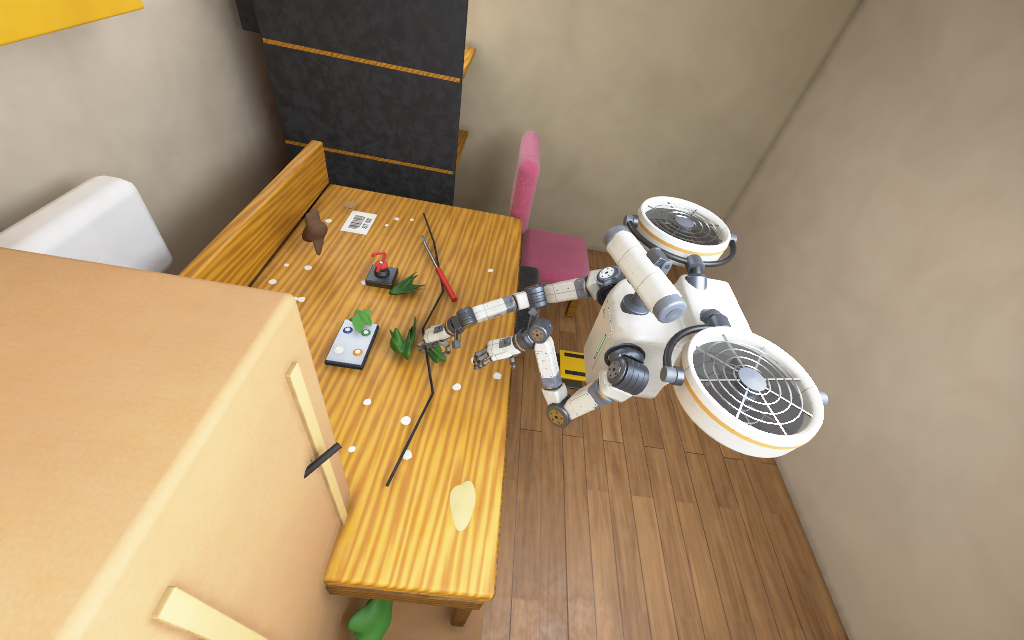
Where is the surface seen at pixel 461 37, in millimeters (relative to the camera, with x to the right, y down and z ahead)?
(-250, -1400, 2047)

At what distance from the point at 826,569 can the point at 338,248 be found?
2829 mm

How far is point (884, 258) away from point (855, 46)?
1328mm

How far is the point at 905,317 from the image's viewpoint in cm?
183.1

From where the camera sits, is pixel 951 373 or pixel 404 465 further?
pixel 951 373

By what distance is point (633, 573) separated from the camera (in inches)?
74.41

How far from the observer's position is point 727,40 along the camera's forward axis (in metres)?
2.519

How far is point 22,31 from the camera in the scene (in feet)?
4.003

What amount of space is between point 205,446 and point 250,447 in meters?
0.112

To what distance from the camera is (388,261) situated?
6.470 ft

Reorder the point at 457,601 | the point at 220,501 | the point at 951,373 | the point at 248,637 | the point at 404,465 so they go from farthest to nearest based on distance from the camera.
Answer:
1. the point at 951,373
2. the point at 404,465
3. the point at 457,601
4. the point at 248,637
5. the point at 220,501

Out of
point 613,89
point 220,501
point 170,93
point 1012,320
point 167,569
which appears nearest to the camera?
point 167,569

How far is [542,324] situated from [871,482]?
6.026ft

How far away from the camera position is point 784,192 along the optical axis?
2.741m

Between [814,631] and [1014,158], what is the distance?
2.081m

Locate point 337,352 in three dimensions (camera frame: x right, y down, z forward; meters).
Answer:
(-0.645, 0.120, 1.527)

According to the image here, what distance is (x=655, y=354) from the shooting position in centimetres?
108.5

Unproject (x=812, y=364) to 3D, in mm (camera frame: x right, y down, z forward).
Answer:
(1666, 247, 2291)

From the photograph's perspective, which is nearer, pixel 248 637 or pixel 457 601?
pixel 248 637

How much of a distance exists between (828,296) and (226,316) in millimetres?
2713

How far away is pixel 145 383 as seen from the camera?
0.510 meters

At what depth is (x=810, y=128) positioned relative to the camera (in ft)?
8.524

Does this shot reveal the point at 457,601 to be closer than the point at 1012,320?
Yes
